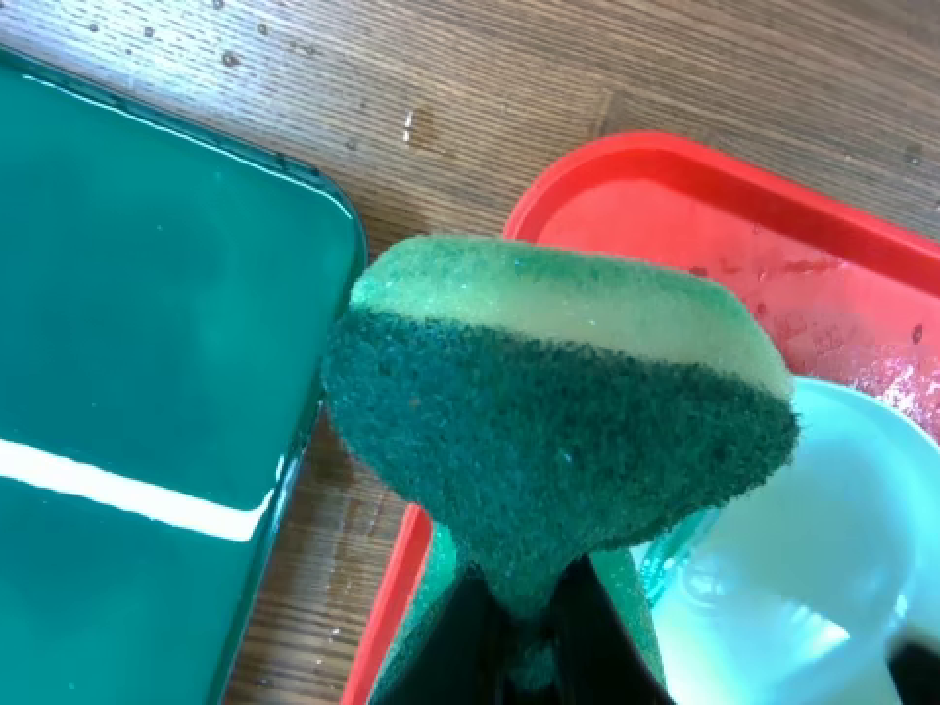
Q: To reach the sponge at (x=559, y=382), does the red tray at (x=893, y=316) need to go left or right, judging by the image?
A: left
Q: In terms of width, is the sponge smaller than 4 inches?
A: yes
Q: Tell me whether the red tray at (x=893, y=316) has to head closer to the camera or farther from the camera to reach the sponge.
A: closer
